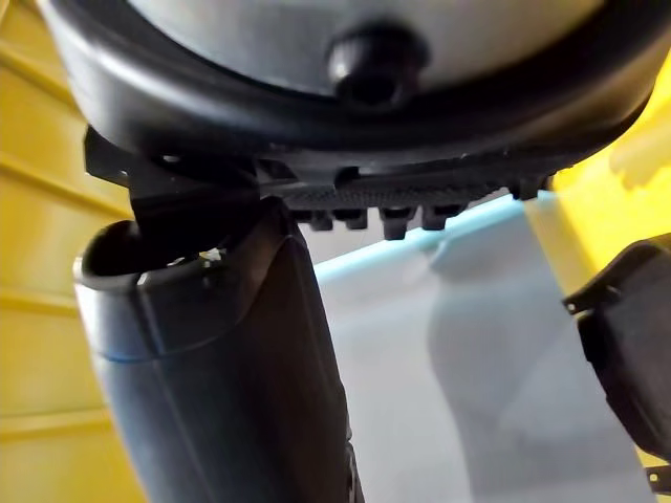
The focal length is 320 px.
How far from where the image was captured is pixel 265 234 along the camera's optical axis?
0.065 m

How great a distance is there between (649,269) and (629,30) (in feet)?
0.493

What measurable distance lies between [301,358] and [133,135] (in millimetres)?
57

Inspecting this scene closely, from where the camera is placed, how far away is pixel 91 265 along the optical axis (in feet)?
0.190

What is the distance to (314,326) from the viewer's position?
0.075 m

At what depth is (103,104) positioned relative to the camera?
58 millimetres

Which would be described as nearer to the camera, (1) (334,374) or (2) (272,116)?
(2) (272,116)

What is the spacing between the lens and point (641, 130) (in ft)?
0.553

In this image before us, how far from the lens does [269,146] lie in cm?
6.2

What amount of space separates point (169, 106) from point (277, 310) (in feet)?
0.136

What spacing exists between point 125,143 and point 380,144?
0.052m

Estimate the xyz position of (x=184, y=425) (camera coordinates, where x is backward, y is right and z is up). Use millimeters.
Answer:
(-56, -28, -30)

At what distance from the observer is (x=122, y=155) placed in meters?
0.071

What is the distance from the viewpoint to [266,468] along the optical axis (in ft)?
0.200

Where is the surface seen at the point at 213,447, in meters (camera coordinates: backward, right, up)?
(-0.057, -0.023, -0.034)

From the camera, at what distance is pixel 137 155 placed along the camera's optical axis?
0.222ft

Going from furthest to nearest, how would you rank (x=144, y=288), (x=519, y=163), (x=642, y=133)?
(x=642, y=133)
(x=519, y=163)
(x=144, y=288)

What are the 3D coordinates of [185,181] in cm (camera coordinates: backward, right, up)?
(-6.9, -3.4, 1.6)

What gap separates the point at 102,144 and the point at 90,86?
0.020 meters

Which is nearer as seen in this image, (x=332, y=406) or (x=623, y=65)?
(x=623, y=65)

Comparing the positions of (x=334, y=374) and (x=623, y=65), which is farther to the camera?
(x=334, y=374)

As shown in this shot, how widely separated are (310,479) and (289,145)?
0.234ft

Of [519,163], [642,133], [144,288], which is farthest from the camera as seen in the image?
[642,133]
